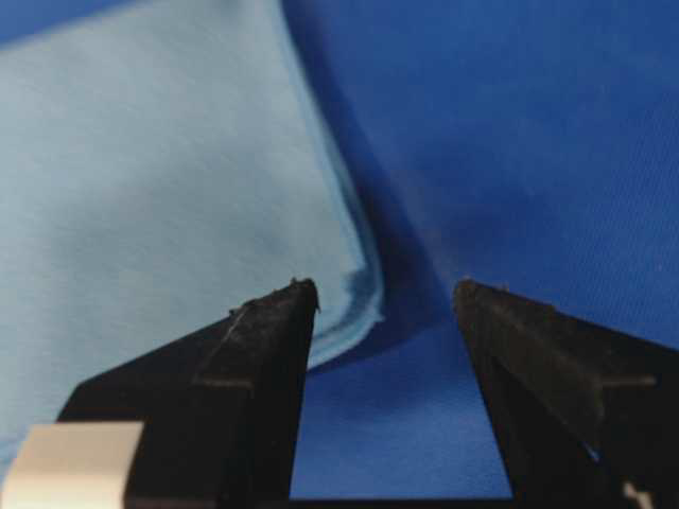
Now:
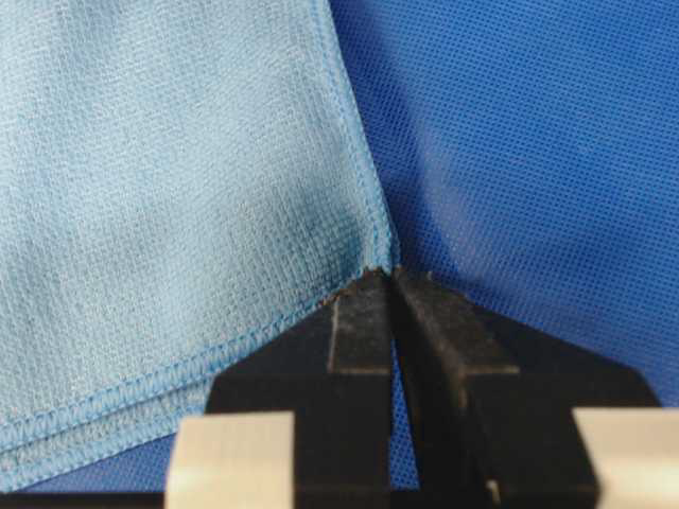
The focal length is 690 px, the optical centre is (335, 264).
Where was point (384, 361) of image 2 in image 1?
on the gripper
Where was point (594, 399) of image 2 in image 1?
on the gripper
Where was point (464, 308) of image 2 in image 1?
on the gripper
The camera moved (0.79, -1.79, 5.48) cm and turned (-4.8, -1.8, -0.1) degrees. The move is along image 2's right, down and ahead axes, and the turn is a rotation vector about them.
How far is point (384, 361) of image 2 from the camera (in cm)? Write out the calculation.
Same point in image 1: it moves with the camera, so can't triangulate
Depth by eye ~ 9.6 cm
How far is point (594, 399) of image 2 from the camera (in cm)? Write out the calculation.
Same point in image 1: it moves with the camera, so can't triangulate
Depth by eye ~ 8.2 cm
